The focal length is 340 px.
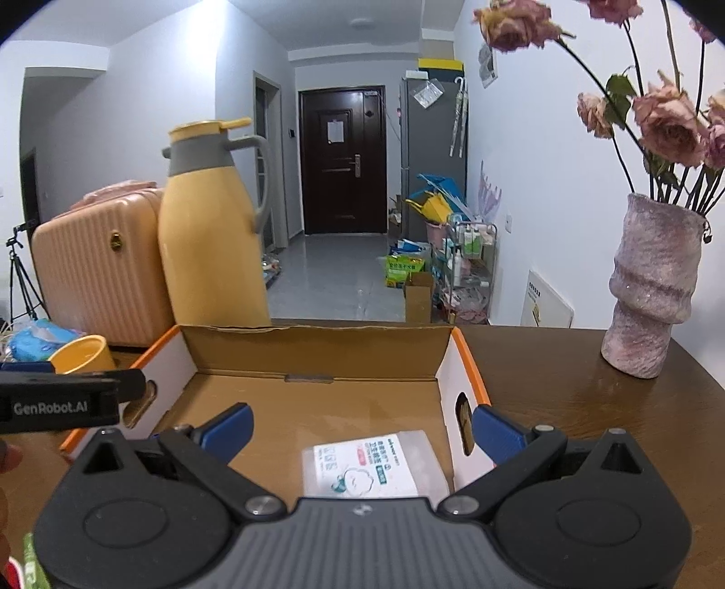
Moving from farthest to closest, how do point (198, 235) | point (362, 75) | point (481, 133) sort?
point (362, 75), point (481, 133), point (198, 235)

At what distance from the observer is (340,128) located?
3.990 meters

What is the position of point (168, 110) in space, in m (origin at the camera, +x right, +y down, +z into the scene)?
(-1.658, -1.835, 2.053)

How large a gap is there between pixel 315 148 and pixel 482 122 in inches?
112.83

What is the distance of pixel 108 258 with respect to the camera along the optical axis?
1.218ft

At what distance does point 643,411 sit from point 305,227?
4.750 meters

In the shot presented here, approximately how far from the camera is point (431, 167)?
2604 millimetres

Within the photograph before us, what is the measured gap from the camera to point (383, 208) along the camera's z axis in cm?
441.6

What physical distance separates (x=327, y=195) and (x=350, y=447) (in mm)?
4632

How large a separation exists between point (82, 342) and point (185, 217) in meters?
0.220

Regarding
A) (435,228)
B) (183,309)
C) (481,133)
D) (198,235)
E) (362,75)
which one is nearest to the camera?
(198,235)

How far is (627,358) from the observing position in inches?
14.30

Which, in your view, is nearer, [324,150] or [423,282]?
[423,282]

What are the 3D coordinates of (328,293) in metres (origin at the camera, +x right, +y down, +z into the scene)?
(-0.299, -0.281, 2.798)

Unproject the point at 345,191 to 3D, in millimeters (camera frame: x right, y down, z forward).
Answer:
(-262, -1855, 4357)

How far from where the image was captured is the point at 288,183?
3.959m

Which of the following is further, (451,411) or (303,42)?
(303,42)

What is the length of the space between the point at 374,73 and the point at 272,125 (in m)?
1.566

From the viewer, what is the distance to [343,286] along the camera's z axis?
292.9 centimetres

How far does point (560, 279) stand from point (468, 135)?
1957 mm

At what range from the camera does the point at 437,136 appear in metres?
2.477

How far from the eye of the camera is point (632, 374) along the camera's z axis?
0.360 meters

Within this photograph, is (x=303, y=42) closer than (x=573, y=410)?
No
